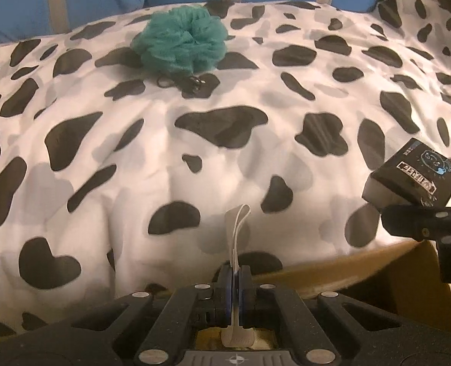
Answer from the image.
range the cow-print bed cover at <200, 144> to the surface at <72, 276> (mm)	190
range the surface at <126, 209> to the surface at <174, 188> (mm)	51
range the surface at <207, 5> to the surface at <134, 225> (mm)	532
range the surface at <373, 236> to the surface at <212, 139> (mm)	208
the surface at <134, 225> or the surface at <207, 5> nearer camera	surface at <134, 225>
